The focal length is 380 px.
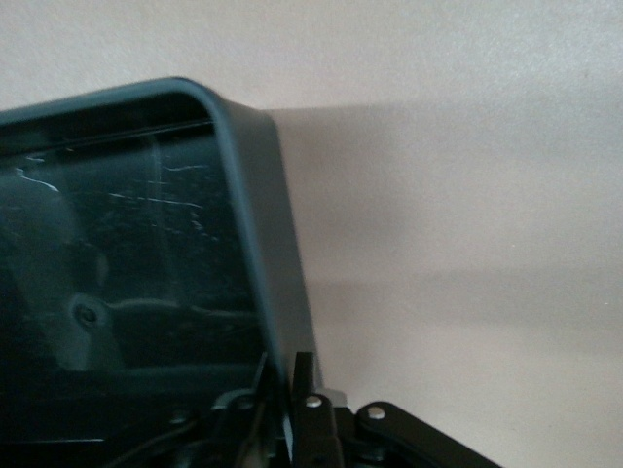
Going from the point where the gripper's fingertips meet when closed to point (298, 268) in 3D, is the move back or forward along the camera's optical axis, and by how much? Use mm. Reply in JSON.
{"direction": "forward", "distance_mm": 34}

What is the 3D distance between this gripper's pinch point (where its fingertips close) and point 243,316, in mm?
63

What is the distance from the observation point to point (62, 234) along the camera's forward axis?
21.5cm

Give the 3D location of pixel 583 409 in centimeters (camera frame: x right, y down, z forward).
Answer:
(16.5, 10.6, 22.9)

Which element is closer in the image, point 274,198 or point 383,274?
point 274,198

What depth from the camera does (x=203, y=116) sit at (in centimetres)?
17.8

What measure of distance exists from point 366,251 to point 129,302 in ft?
0.47

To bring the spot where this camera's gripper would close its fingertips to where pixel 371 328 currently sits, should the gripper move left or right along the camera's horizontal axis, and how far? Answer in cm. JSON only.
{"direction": "right", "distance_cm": 4.5}

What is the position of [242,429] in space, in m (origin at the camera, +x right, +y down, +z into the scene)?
(-0.019, 0.052, 0.101)

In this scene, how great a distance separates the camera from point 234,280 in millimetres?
212

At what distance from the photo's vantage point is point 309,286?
21.6cm

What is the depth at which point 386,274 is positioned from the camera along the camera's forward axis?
0.21 metres

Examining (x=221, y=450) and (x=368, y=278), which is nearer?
(x=221, y=450)

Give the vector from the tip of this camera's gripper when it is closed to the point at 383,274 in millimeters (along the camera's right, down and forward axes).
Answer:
(50, -38, 50)

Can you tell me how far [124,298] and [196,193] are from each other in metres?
0.08

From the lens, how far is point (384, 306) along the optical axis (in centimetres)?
21.9

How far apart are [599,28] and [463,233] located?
107mm

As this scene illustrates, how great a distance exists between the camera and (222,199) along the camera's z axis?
200 millimetres

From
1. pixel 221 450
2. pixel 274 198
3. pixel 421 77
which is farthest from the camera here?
pixel 421 77

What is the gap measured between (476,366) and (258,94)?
7.86 inches

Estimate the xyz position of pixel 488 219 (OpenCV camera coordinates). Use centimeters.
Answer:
(9.2, -0.8, 19.8)

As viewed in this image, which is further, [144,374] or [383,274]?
[144,374]

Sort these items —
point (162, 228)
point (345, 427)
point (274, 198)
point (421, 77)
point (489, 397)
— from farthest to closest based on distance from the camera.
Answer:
point (489, 397) > point (162, 228) > point (421, 77) > point (274, 198) > point (345, 427)

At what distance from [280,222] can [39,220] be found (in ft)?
0.50

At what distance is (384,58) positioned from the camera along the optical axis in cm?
17.9

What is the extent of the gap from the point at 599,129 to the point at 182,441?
21.7 centimetres

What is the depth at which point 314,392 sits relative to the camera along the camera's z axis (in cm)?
12.5
